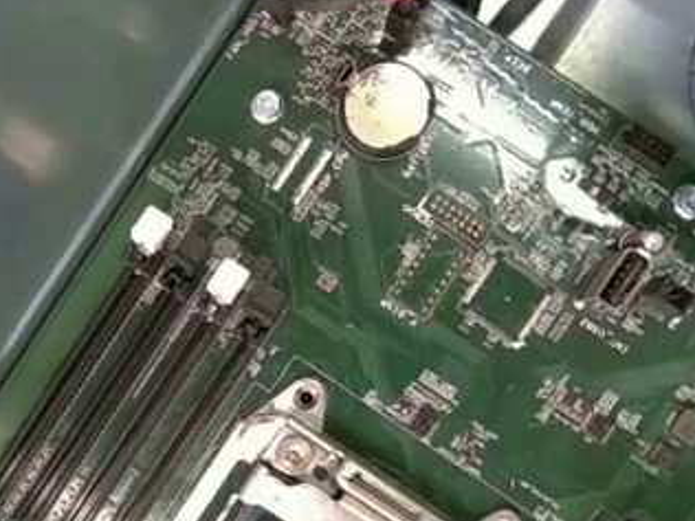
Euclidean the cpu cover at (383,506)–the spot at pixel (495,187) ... 79 millimetres.
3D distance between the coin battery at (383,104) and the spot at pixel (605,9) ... 67 millimetres.
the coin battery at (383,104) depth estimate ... 208 millimetres.
